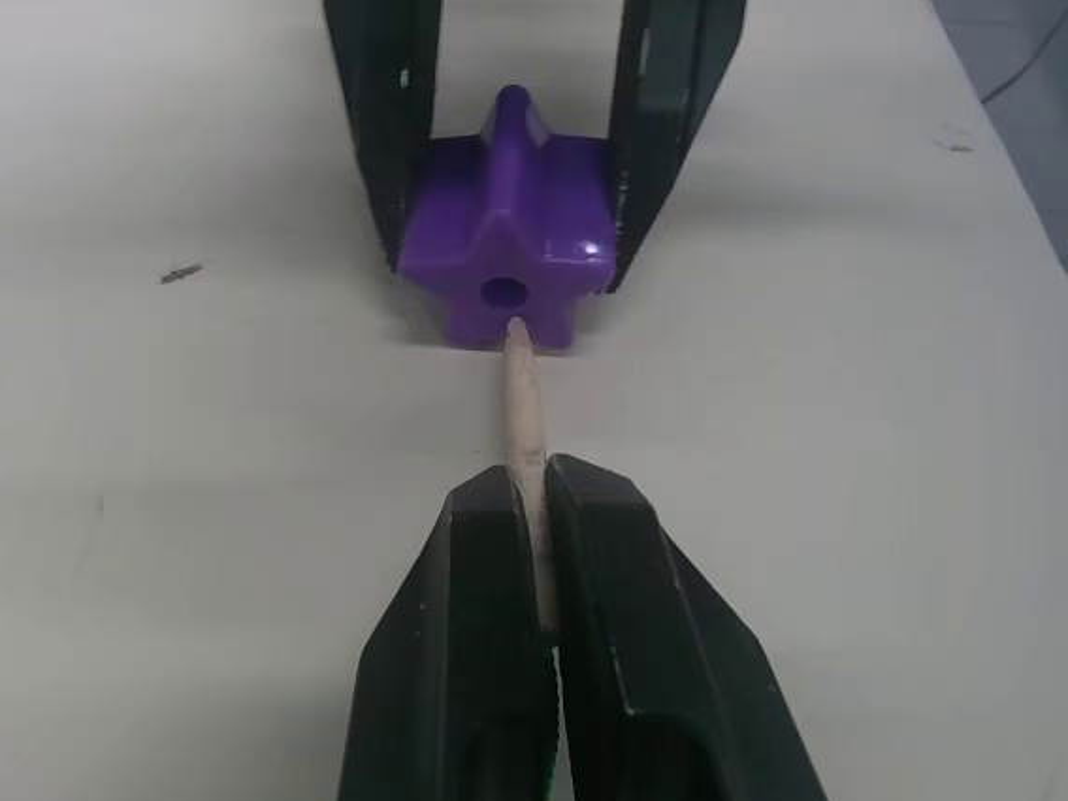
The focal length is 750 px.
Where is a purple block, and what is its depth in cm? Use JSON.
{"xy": [509, 230], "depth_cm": 10.4}
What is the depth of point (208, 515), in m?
0.111
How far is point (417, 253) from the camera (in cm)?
11.0
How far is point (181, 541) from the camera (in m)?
0.109
